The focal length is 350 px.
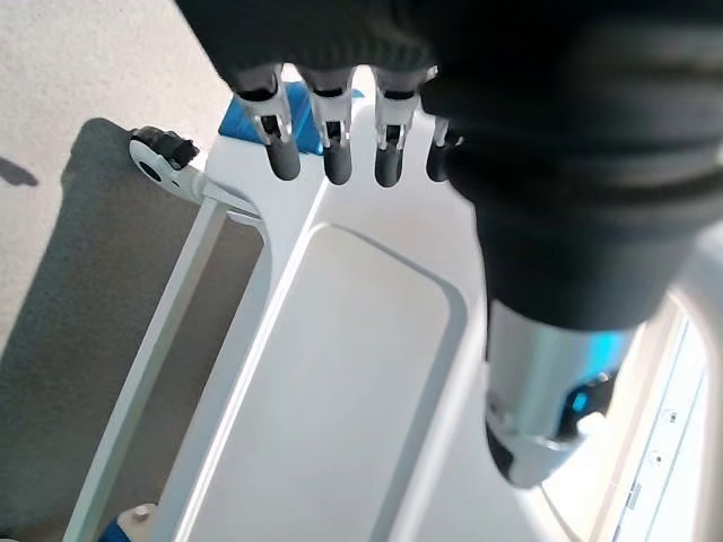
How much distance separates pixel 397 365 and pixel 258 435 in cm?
9.4

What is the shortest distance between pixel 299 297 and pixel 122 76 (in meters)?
0.559

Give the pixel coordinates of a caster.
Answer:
[153,157]

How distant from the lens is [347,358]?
207mm

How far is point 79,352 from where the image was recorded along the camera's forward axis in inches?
23.66

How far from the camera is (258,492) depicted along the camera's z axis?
20.7 cm

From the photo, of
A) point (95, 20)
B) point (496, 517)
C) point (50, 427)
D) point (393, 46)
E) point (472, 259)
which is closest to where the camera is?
point (393, 46)

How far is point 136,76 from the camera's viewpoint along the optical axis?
1.800 feet

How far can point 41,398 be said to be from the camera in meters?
0.574

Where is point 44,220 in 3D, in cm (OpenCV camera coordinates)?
(-46.2, -10.8, 51.1)

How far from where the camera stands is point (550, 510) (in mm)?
170

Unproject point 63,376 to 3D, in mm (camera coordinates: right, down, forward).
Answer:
(-501, 133, 592)

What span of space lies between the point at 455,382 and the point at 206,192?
1.639 feet

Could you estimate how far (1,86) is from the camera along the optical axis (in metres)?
0.434

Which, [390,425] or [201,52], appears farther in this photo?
[201,52]

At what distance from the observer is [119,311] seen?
630mm

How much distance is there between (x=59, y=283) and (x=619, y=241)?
2.332 ft

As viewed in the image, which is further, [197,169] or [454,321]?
[197,169]
